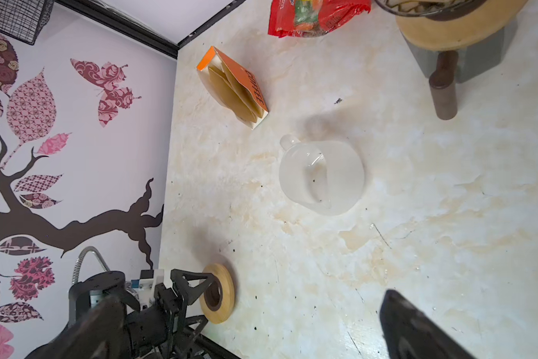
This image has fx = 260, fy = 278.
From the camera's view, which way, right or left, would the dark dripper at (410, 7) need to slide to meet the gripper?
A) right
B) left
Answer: B) left
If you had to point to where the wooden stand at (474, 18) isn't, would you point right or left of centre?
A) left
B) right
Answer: A) left
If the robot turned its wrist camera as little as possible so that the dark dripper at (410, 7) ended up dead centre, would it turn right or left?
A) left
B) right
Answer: B) right
